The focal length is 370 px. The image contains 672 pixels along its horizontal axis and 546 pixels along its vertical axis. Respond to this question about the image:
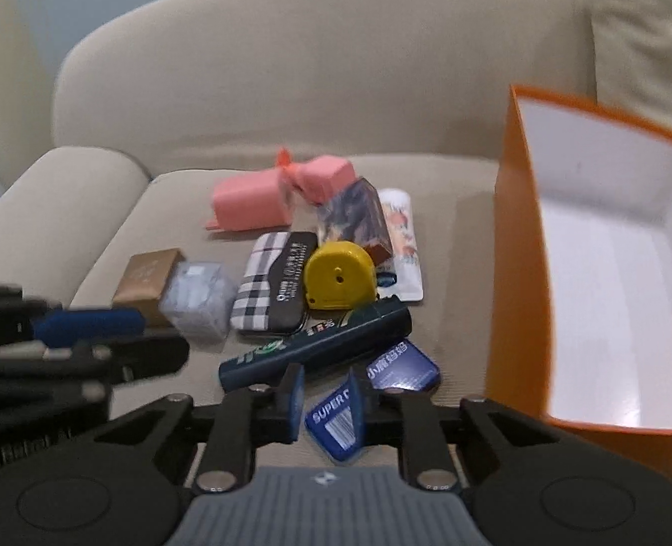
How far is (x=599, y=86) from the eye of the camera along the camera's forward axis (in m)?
0.313

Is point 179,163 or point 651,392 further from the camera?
point 179,163

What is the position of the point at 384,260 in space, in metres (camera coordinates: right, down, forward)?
(0.038, -0.010, 0.296)

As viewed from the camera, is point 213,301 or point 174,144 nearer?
point 213,301

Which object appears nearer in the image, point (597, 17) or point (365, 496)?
point (365, 496)

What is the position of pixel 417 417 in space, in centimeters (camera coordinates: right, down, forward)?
(1.9, 3.3, 8.0)

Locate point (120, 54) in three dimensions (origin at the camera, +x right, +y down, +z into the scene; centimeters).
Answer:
(-36.0, -36.9, 47.0)

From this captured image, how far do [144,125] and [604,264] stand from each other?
660 millimetres

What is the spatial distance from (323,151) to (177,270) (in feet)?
0.892

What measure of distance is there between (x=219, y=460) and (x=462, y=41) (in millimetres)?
467

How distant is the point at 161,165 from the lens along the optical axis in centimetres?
55.8

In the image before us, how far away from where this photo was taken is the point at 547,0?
0.305 metres

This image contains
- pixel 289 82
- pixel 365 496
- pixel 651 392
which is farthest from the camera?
pixel 289 82

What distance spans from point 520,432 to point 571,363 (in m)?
0.225

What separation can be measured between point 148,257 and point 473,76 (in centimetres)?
40.8

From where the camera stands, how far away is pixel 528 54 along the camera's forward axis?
1.135 ft

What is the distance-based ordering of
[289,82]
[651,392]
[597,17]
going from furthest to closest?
[289,82], [597,17], [651,392]

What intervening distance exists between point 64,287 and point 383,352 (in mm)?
439

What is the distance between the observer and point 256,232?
0.378 meters

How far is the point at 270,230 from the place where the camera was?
1.233 feet

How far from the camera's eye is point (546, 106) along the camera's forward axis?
0.275 m

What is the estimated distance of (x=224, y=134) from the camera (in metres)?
0.504

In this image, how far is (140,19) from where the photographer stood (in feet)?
1.482
